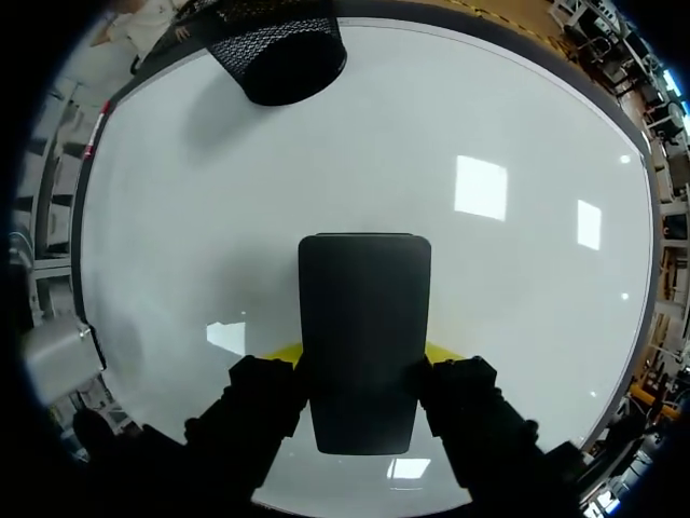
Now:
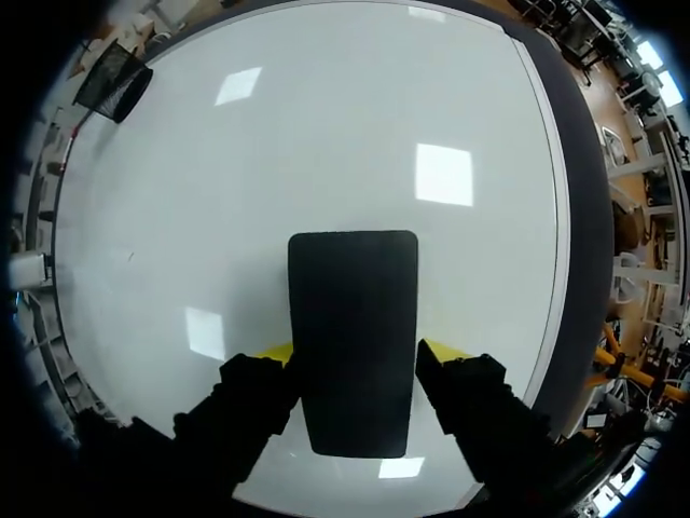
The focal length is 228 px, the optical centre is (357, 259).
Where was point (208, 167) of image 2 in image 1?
[553, 286]
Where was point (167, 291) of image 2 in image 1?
hidden
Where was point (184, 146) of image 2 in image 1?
[527, 248]
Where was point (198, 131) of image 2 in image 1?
[540, 235]
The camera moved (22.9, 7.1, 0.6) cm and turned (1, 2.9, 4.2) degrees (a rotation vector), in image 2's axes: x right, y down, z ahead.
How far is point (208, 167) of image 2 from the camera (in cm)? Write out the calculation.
In image 1: (553, 286)
Lens distortion: too large to triangulate
Estimated depth ≈ 11.5 cm
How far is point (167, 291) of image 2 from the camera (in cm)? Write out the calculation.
In image 1: hidden, so can't triangulate
Estimated depth ≈ 11.9 cm
